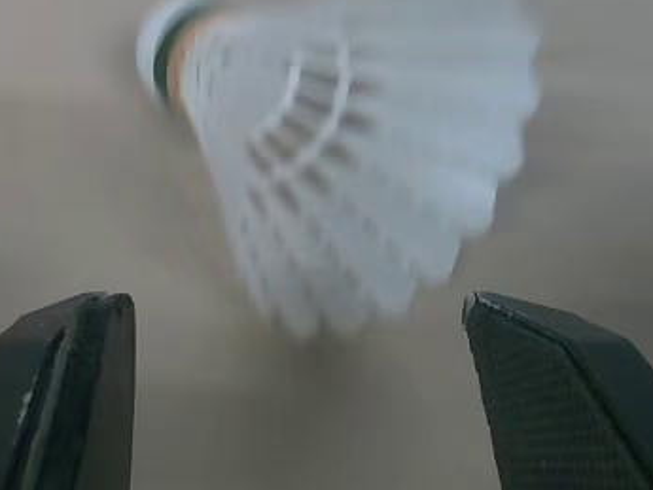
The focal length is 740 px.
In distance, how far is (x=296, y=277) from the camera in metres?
0.131

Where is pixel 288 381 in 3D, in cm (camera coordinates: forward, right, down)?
(11.3, -0.6, 2.1)

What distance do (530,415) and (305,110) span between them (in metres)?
0.080

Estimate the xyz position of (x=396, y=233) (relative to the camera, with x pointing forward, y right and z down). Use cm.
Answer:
(13.6, 1.2, -0.2)

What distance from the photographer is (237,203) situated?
139 mm

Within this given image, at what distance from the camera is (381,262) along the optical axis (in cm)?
13.3

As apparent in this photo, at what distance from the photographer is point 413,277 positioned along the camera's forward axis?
0.431ft

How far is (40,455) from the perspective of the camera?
60mm

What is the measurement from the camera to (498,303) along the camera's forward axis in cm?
9.6

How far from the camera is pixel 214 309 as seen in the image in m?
0.123

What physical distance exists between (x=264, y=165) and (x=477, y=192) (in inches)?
1.56

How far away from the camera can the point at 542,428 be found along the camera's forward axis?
0.272ft

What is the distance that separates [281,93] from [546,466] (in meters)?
0.090

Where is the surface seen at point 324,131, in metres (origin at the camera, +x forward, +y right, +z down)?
(0.145, -0.001, -0.022)

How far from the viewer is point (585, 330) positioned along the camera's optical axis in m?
0.084

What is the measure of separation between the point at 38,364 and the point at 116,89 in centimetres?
9.7
